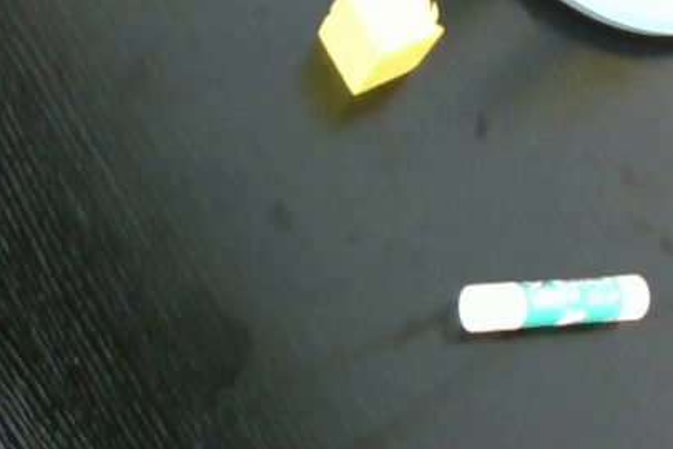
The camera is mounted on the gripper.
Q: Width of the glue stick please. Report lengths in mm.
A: 21 millimeters
